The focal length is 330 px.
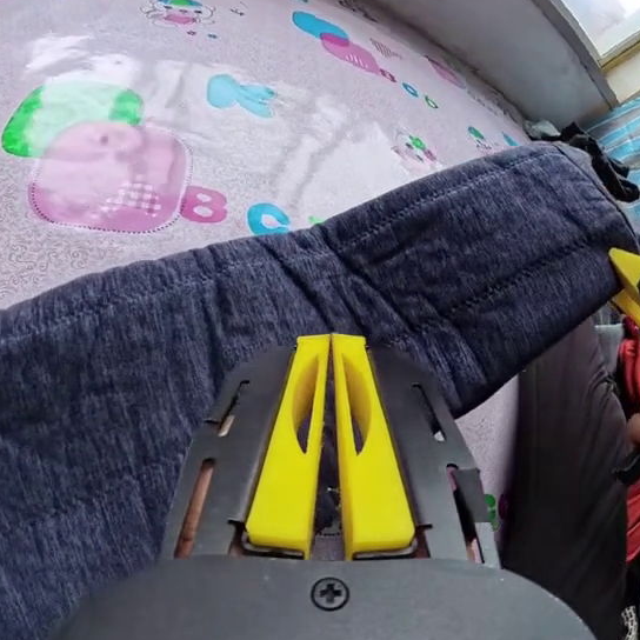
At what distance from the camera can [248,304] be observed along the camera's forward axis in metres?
0.209

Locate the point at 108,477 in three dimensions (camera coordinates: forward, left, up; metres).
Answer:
(0.143, 0.113, -0.082)

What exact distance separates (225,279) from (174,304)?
0.037 meters

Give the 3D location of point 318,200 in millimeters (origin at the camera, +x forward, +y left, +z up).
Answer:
(341, 2, 127)

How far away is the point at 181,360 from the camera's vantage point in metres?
0.180

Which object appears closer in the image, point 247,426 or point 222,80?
point 247,426

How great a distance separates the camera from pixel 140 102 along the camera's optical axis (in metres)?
0.277

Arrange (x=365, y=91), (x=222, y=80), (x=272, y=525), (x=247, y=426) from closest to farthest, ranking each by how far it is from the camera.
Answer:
(x=272, y=525) < (x=247, y=426) < (x=222, y=80) < (x=365, y=91)

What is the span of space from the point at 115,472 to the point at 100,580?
60 mm

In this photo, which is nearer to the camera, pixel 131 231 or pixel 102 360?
pixel 102 360

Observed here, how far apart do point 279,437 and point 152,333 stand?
5.03 inches

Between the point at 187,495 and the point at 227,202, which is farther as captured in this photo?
the point at 227,202

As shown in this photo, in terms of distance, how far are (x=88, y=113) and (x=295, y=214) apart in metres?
0.239

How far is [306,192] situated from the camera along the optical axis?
0.337 metres

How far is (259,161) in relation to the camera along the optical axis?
0.322 meters

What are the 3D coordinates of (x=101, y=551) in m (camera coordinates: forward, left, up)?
(0.124, 0.115, -0.118)

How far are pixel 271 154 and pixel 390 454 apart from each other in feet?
1.116

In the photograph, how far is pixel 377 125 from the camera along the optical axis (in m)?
0.467

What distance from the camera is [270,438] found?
81 mm

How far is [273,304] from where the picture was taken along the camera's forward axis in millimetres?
215

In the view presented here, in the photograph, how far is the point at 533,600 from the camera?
0.038m

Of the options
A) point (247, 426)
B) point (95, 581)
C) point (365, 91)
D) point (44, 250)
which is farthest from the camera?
point (365, 91)

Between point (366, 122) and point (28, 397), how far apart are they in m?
0.517
